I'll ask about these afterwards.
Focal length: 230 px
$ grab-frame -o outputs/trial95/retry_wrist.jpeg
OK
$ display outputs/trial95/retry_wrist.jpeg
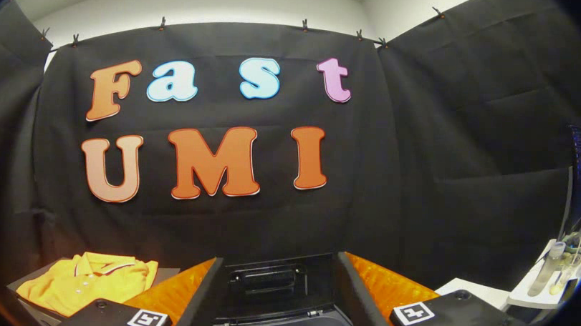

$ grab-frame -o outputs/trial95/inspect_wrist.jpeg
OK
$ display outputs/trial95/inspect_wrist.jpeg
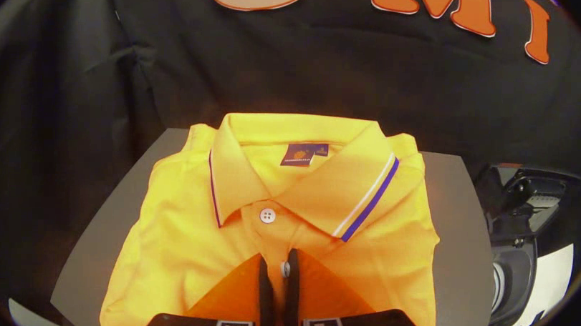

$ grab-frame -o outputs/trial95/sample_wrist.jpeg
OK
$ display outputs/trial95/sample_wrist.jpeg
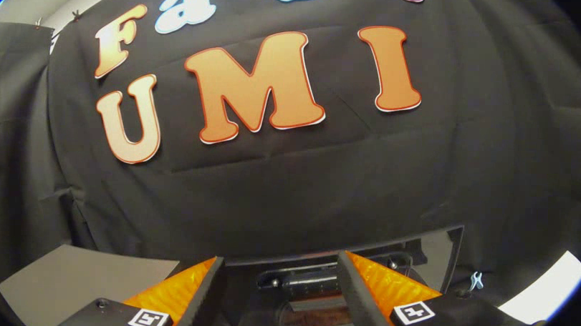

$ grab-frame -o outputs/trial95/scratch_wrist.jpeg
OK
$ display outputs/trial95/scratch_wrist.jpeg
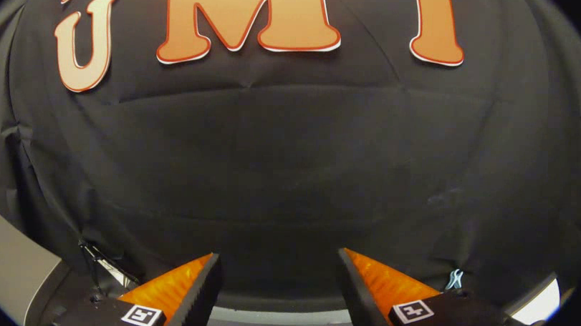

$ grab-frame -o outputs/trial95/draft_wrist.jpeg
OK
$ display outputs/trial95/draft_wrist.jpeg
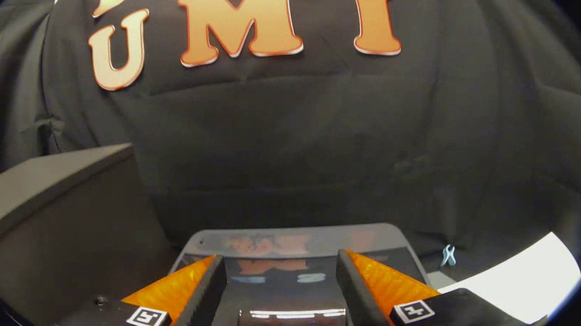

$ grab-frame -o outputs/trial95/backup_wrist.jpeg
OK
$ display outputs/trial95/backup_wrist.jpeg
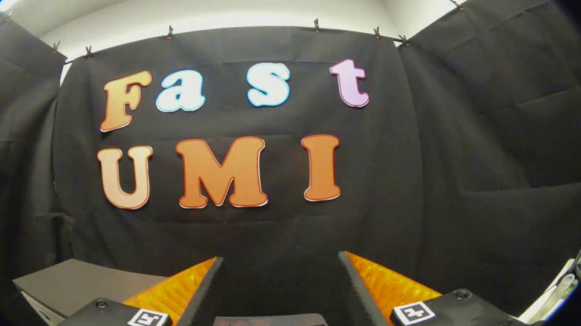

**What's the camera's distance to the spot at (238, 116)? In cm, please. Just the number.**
95.4

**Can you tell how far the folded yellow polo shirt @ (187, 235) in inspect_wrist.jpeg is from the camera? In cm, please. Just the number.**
15.9

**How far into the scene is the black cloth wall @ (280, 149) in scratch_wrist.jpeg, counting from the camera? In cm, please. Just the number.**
48.3

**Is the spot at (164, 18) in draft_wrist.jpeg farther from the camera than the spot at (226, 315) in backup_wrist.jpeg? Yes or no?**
no

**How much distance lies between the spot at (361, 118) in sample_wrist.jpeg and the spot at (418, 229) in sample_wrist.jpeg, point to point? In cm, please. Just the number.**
49.4

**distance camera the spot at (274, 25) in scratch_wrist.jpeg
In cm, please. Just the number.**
36.4

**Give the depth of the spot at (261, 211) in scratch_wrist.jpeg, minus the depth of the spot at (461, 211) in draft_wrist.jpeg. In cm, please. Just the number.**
-27.3

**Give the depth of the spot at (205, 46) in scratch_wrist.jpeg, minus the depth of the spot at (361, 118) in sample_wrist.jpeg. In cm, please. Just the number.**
-25.0

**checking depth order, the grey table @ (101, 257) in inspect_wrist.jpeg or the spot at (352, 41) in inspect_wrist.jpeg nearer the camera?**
grey table @ (101, 257) in inspect_wrist.jpeg

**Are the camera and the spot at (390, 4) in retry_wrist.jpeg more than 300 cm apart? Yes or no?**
no

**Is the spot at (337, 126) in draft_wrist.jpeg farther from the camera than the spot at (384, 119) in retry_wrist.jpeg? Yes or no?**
no

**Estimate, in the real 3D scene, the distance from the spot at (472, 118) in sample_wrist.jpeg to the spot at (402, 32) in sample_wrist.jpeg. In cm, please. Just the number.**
42.1

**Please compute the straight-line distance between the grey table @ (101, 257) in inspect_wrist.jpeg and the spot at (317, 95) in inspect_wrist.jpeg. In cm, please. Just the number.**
65.0

